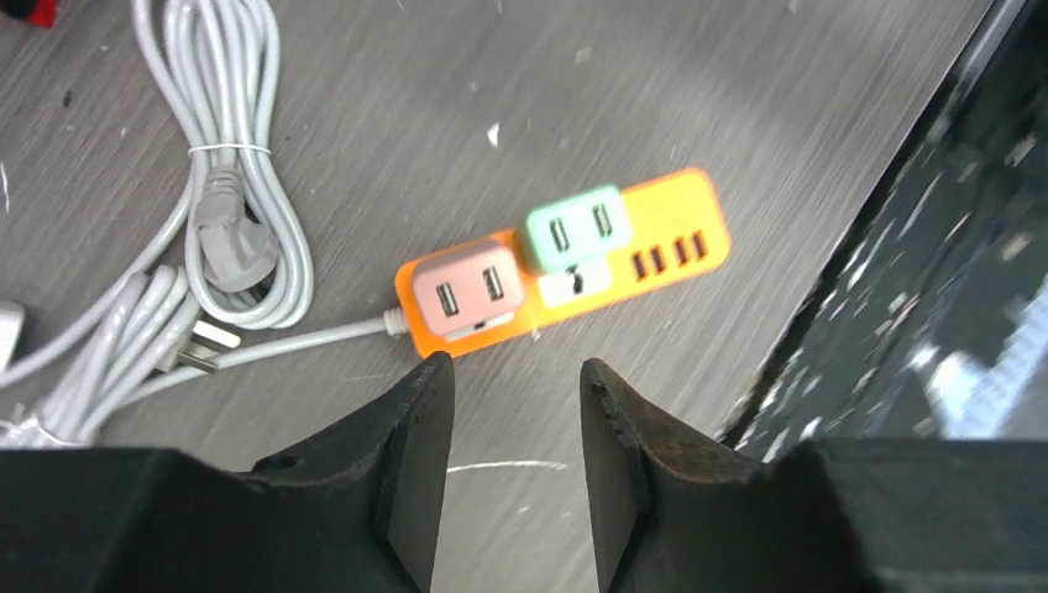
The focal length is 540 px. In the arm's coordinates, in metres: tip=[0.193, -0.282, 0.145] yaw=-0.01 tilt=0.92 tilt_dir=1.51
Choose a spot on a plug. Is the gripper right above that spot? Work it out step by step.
Plug: at (467, 287)
Where the gripper would land: (501, 344)
Gap right in the image ≈ -0.015 m
Gap up in the image ≈ 0.025 m
Image right, in the arm's axes = (cos(yaw), sin(yaw)) = (cos(-0.01), sin(-0.01)) = (1.000, -0.010)
Image up, in the arm's axes = (-sin(yaw), cos(yaw)) = (0.010, 1.000)
Move = gap right × image right + gap up × image up = -0.015 × (1.000, -0.010) + 0.025 × (0.010, 1.000) = (-0.015, 0.025) m
Target = tip + move = (0.193, -0.282) + (-0.015, 0.025) = (0.178, -0.257) m
Distance to move = √((-0.015)² + 0.025²) = 0.029 m
Lined up (within 0.02 m)? 0.029 ≥ 0.02, so no
